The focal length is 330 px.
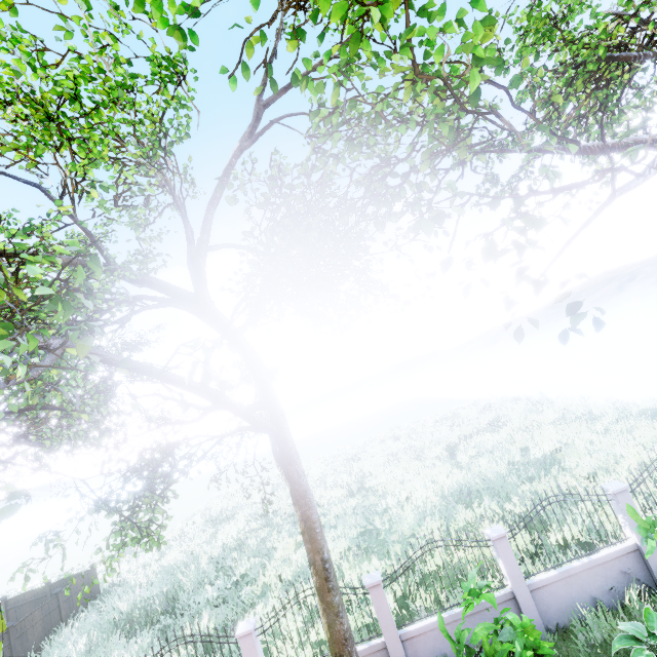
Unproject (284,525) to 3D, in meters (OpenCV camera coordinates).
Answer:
(-2.67, 12.02, 20.08)

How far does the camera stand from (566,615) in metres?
7.88

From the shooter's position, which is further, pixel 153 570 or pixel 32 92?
pixel 153 570

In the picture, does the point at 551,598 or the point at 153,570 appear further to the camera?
the point at 153,570

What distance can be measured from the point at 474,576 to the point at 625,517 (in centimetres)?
425

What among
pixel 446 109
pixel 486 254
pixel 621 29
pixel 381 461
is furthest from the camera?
pixel 381 461

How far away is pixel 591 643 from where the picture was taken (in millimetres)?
7195

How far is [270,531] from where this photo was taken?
2120 centimetres

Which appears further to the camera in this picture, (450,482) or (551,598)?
(450,482)

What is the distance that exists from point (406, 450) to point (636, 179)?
1117 inches

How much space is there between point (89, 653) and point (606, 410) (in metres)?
29.8

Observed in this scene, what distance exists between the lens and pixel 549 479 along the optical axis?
566 inches

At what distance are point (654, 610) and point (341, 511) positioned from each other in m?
14.7

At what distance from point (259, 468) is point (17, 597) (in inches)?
1352

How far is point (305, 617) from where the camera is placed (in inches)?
468

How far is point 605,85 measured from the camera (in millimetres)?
7484

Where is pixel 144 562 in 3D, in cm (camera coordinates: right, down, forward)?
(-1279, 1621, 2280)

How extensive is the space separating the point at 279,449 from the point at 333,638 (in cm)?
386

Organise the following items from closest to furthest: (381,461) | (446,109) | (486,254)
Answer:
1. (486,254)
2. (446,109)
3. (381,461)

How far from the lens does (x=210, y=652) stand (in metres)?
10.9

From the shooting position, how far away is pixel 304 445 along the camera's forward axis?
62188mm

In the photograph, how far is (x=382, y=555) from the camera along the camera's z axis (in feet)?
43.5

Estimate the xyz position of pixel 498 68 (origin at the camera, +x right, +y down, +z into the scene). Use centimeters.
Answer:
(205, -315, 397)
